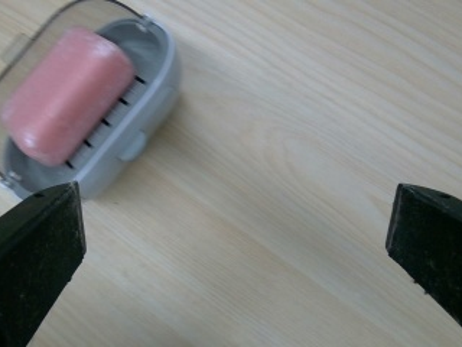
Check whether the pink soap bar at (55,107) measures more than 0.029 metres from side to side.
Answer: yes
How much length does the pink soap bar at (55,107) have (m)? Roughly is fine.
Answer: around 0.08 metres
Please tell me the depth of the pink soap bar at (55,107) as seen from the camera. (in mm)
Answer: That's 176 millimetres.
